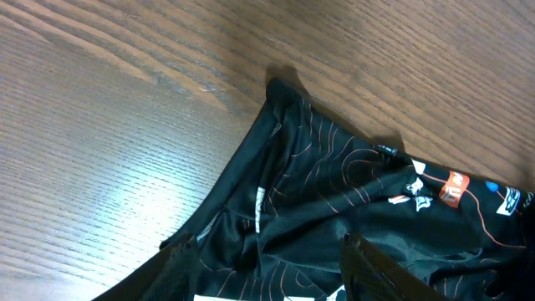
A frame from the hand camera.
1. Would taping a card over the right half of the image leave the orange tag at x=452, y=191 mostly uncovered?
no
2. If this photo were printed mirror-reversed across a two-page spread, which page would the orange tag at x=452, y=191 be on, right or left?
left
